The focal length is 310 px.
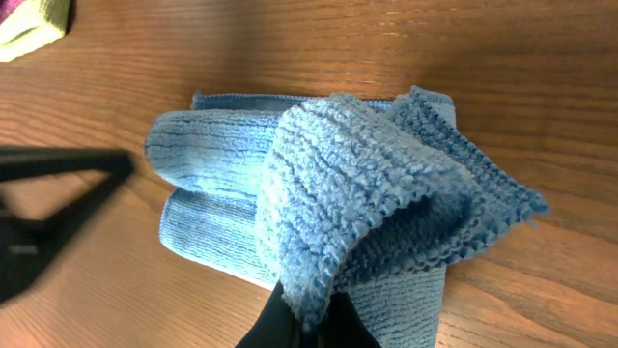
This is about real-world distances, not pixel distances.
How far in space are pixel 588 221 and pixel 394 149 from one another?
11.5 cm

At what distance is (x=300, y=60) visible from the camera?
0.201m

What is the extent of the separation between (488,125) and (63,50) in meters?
0.406

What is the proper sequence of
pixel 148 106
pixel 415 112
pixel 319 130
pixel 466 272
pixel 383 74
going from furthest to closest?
pixel 148 106 → pixel 383 74 → pixel 466 272 → pixel 415 112 → pixel 319 130

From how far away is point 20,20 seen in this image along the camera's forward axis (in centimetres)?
31.0

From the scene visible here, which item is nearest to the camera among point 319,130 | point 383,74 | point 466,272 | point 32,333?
point 319,130

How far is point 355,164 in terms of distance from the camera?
8.3cm

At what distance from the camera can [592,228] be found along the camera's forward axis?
0.134 m

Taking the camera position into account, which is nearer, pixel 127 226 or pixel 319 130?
pixel 319 130

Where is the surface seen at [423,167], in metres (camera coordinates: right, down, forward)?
(0.029, -0.001, 0.077)

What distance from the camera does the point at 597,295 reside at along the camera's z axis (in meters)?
0.132

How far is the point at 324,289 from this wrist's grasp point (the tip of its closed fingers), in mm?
23

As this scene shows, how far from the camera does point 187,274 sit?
239mm

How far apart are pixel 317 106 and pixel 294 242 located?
0.154 ft

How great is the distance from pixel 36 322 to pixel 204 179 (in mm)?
323

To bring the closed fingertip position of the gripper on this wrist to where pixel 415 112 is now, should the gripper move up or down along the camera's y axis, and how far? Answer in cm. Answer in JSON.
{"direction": "up", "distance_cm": 6.0}

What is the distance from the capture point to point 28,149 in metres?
0.152

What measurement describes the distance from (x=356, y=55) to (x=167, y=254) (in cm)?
20.6

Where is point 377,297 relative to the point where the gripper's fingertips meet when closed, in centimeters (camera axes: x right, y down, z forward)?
(2.6, 1.1, 1.9)

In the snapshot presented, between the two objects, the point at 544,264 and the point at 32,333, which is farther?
the point at 32,333

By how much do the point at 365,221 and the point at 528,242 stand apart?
114mm

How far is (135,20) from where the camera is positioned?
278 mm

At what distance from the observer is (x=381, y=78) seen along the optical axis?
0.581 ft

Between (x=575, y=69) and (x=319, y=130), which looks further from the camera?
(x=575, y=69)

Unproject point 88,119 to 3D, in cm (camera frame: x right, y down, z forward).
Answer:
(-21.5, -5.3, 30.6)

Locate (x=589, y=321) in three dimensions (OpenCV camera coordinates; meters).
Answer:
(0.121, 0.064, 0.133)

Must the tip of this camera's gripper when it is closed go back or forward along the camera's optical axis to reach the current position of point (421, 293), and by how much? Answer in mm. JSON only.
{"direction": "forward", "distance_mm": 36}
